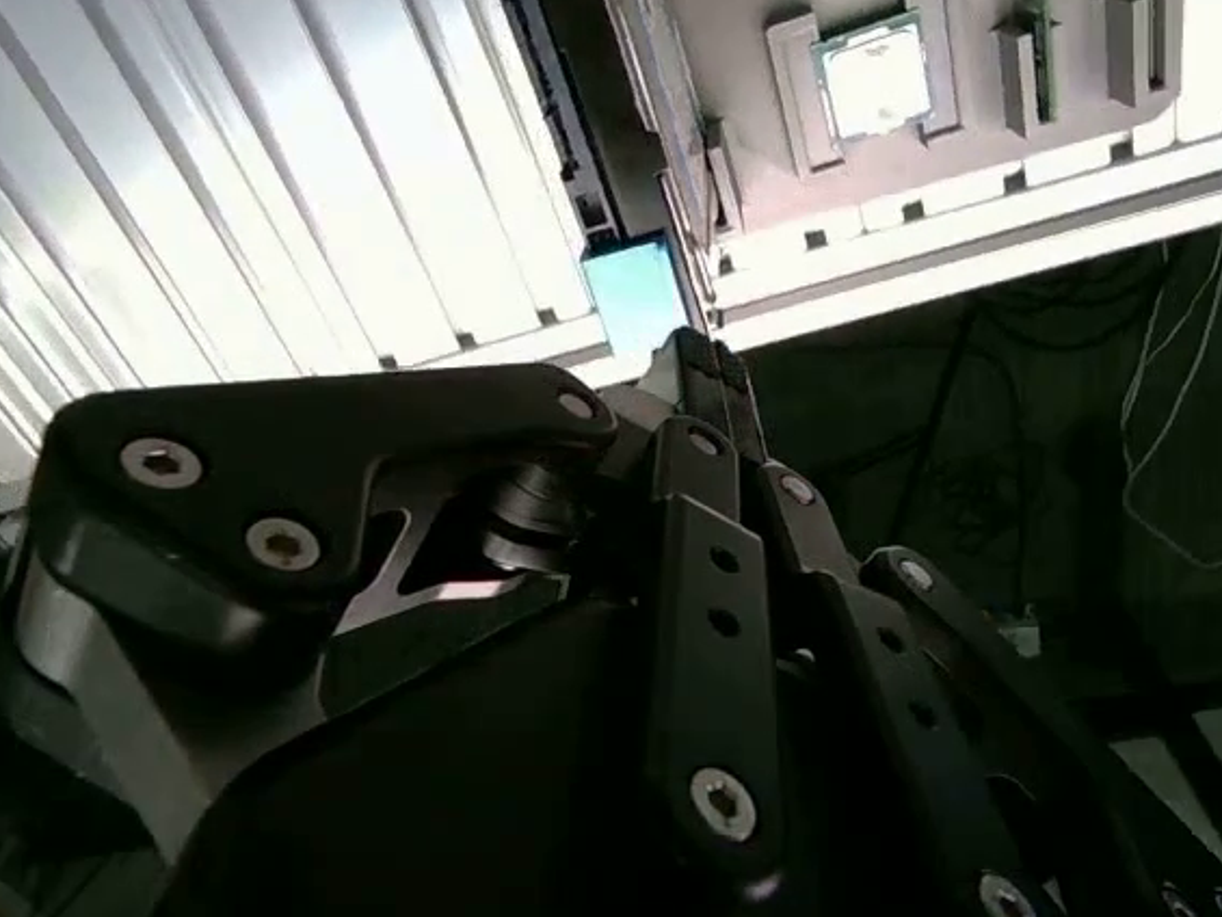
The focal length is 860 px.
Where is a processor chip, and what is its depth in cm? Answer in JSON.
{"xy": [870, 70], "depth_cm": 29.9}
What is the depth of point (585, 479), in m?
0.114
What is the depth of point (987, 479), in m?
1.403
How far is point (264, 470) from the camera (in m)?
0.078
